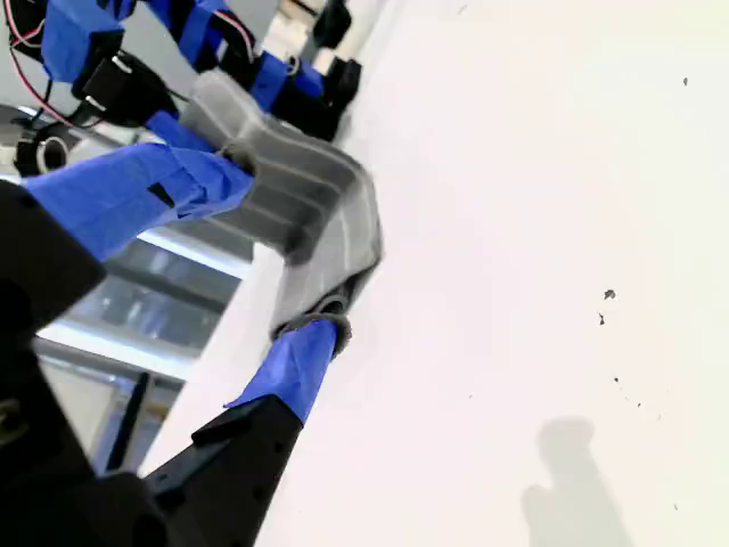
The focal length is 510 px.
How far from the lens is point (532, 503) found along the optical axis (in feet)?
0.49

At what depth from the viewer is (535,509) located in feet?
0.48

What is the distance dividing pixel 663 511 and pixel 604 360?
4.0 centimetres

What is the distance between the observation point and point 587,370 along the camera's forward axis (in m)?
0.15

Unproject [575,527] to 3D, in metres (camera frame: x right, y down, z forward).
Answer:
(0.054, 0.066, 0.135)

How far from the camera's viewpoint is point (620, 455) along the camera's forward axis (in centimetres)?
13.1

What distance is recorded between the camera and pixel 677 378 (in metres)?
0.12

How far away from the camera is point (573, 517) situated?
13.6cm

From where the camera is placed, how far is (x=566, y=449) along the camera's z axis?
0.14 m

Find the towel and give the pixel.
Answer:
(308, 201)

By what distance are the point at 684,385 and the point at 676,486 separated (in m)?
0.02

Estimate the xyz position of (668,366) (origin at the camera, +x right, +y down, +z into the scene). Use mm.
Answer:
(74, 23, 128)

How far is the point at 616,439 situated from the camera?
0.13 m
